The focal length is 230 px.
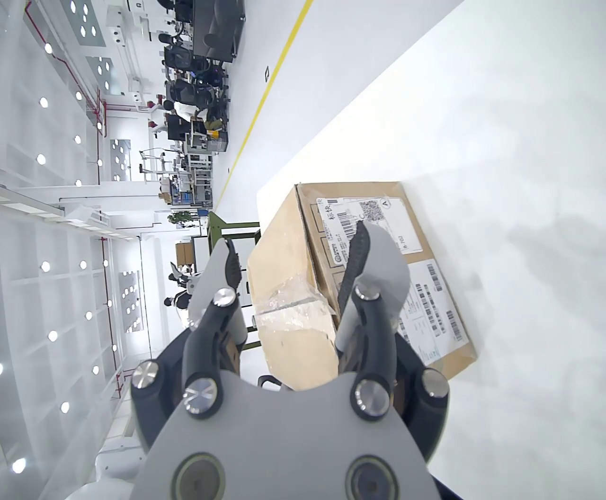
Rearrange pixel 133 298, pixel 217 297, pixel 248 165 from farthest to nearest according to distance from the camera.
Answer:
1. pixel 133 298
2. pixel 248 165
3. pixel 217 297

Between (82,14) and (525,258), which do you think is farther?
(82,14)

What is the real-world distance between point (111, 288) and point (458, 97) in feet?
25.900

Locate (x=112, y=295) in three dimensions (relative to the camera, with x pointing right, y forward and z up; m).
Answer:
(-4.973, 5.967, -1.489)

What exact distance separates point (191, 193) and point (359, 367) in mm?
6404

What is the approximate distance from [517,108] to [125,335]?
7.884m

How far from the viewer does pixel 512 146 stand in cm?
18.7

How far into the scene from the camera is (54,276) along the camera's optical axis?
14.484 feet

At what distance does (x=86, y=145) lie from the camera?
544.4cm

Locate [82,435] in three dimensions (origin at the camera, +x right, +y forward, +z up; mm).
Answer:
(-4331, 4079, -3980)

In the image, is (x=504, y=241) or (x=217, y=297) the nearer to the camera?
(x=217, y=297)

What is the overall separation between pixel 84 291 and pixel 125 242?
5.260 ft

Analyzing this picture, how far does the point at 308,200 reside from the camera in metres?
0.250

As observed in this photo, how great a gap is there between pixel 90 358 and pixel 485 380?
753.3 centimetres

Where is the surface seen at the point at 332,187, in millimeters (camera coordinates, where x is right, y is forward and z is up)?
(44, 268, 64)

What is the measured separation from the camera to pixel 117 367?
5744 mm

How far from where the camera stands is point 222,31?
10.032ft

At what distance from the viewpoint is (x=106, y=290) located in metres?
5.983

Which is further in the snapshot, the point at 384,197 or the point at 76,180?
the point at 76,180

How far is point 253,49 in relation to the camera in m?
2.705

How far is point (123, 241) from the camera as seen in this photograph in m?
6.344

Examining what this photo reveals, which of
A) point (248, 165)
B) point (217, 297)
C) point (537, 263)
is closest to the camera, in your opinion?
point (217, 297)

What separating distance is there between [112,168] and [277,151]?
5949mm
